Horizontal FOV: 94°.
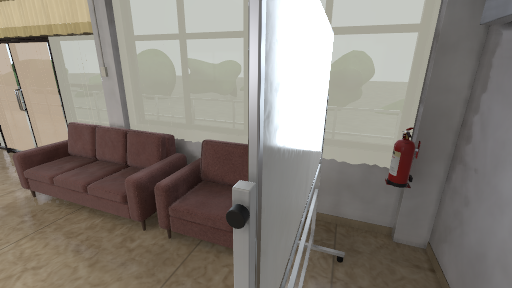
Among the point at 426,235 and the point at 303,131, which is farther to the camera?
the point at 426,235

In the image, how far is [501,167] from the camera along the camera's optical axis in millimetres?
1344

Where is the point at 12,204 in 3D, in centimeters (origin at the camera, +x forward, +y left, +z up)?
(282.6, 288.5, -71.7)

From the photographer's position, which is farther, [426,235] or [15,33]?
[15,33]

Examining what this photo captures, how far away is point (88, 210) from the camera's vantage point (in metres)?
2.729

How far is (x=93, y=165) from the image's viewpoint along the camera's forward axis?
2.864 meters

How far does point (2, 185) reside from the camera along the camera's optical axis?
3265 millimetres

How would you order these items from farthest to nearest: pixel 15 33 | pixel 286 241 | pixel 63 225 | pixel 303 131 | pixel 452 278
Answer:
pixel 15 33
pixel 63 225
pixel 452 278
pixel 303 131
pixel 286 241

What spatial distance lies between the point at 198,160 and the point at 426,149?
215.1 centimetres

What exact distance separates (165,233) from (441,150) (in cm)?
258.7

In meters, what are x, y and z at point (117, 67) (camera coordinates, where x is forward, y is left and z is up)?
(2.921, 1.696, 0.937)

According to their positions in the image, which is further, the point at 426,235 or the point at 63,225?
the point at 63,225

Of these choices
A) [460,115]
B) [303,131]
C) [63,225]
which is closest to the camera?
[303,131]

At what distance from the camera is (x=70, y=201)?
2634 mm

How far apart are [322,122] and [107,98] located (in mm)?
2846

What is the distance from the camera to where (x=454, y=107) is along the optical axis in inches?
72.14

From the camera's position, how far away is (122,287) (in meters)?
1.787

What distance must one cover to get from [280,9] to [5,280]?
274.5 centimetres

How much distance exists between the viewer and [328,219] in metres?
2.571

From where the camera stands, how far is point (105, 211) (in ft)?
8.064

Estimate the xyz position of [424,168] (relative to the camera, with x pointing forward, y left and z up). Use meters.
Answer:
(2.024, -1.430, -0.208)

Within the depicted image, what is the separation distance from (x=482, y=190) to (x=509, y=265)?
45.6cm

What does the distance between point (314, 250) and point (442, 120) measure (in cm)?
151.8
